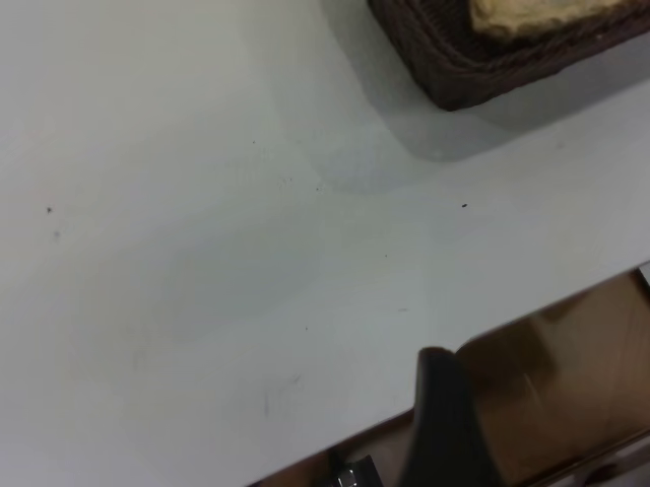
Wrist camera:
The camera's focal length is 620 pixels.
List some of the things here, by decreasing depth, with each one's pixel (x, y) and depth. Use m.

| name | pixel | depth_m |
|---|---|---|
| brown cardboard box | [559, 386] | 1.184 |
| dark brown wicker basket | [458, 67] | 0.376 |

